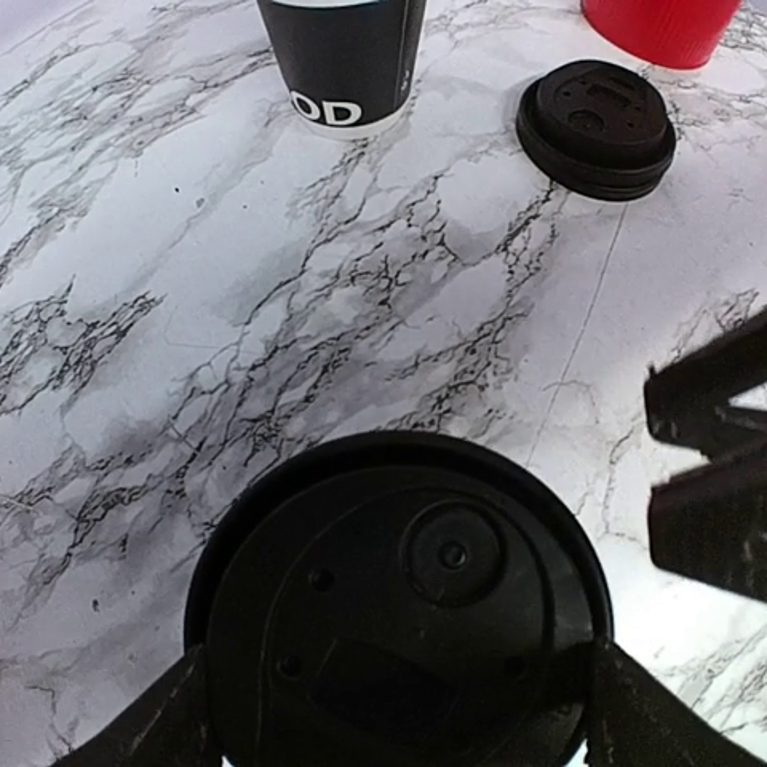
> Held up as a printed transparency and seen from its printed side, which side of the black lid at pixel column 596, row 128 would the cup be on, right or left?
Left
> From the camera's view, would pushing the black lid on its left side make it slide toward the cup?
No
